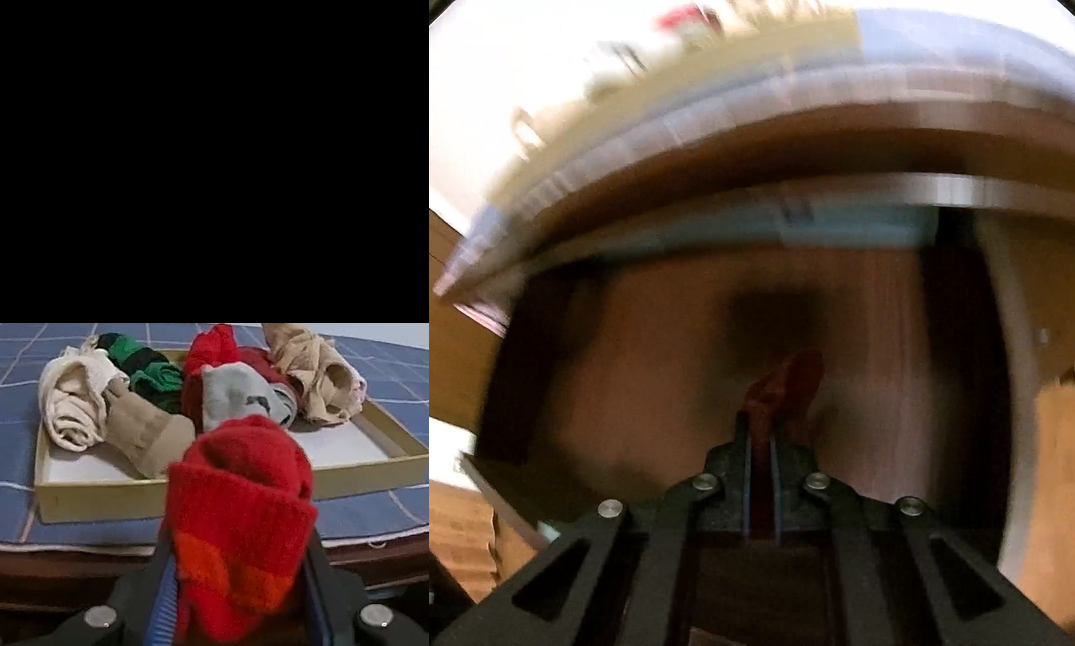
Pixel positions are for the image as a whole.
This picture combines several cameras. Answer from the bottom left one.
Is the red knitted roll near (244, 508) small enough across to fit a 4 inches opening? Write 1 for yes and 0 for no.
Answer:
1
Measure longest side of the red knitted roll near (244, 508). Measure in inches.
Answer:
I'd guess 2.4 inches.
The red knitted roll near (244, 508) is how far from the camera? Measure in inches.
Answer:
Its depth is about 4.0 inches.
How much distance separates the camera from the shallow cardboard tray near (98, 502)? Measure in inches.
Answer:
I'd estimate 9.2 inches.
